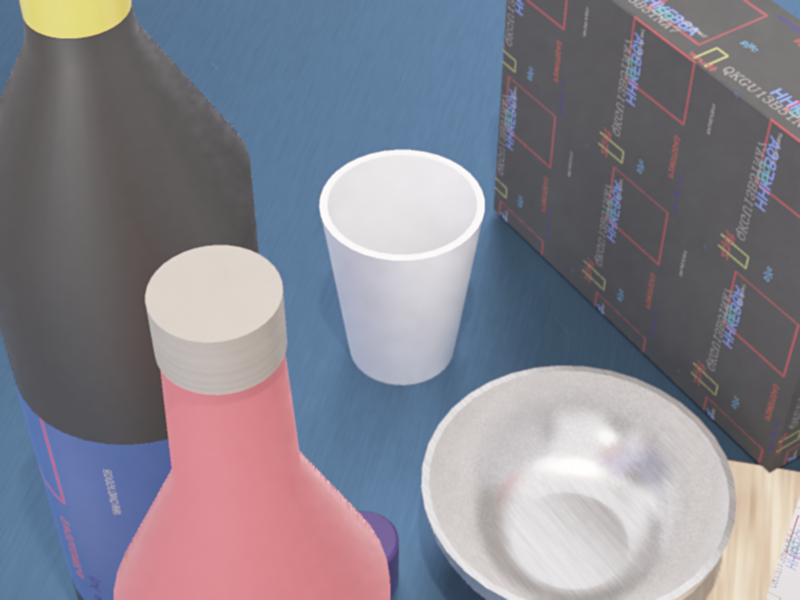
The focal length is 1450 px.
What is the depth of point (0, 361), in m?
0.708
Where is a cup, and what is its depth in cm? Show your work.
Location: (402, 290)
Opposite edges: (390, 151), (437, 374)
Size in pixels = √((437 - 390)² + (374 - 151)²) = 228 px
Physical size ≈ 11.0 cm
Depth = focal length · physical size / size in pixels = 1450 · 11.0 / 228 = 70.0 cm
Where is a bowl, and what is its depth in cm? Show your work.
Location: (577, 489)
Opposite edges: (422, 483), (733, 483)
Size in pixels = 733 - 422 = 311 px
Physical size ≈ 12.8 cm
Depth = focal length · physical size / size in pixels = 1450 · 12.8 / 311 = 59.7 cm
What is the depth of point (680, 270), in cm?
65.2
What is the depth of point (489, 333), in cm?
72.1
